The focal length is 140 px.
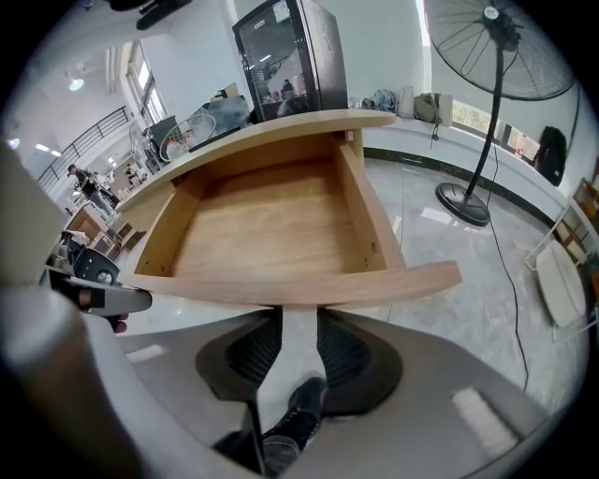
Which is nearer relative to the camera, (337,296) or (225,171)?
(337,296)

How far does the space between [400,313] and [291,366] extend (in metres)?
0.36

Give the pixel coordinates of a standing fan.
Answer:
(495, 105)

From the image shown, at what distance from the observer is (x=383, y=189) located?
2.595 ft

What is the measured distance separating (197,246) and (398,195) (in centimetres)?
96.8

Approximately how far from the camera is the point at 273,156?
0.940 feet

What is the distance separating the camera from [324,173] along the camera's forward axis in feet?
0.84

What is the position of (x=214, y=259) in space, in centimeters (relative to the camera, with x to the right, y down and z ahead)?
(-12.9, 3.0, 20.0)

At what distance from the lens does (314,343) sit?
359 mm

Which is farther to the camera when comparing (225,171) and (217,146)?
(225,171)

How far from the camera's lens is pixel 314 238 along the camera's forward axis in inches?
7.37

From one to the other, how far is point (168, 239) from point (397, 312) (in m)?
0.62

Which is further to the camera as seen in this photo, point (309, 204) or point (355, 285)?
point (309, 204)

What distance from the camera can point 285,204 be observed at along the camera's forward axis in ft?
0.76

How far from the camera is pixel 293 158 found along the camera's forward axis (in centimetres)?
29.1

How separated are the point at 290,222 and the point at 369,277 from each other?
0.14 m

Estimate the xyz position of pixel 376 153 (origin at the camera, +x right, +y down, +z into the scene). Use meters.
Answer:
(0.715, -0.784, 1.072)

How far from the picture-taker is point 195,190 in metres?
0.28
